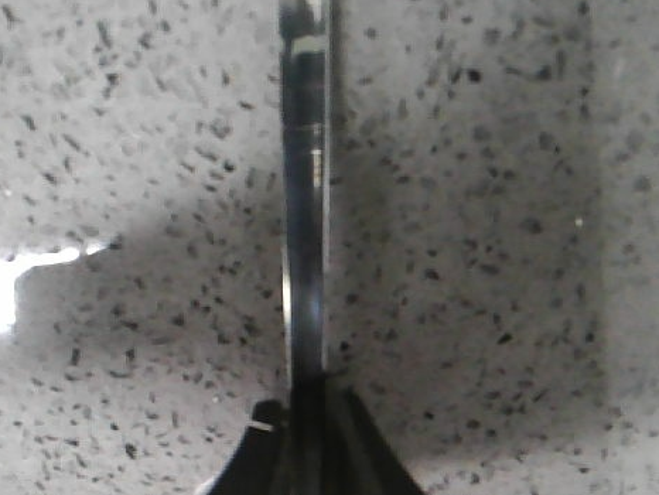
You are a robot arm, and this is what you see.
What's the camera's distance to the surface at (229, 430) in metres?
approximately 0.126 m
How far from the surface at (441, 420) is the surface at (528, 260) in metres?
approximately 0.033 m
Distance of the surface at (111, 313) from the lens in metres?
approximately 0.119 m
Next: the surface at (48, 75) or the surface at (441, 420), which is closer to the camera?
the surface at (48, 75)
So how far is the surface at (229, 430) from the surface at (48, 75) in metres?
approximately 0.068 m
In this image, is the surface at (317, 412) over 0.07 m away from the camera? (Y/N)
Y
